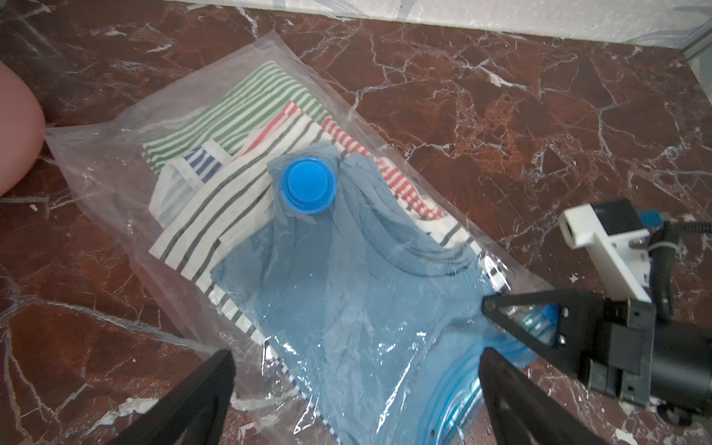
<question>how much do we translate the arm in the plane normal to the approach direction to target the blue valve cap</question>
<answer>4.4 cm to the left and 0.8 cm up, roughly.</answer>
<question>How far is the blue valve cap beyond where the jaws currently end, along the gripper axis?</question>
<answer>16.9 cm more.</answer>
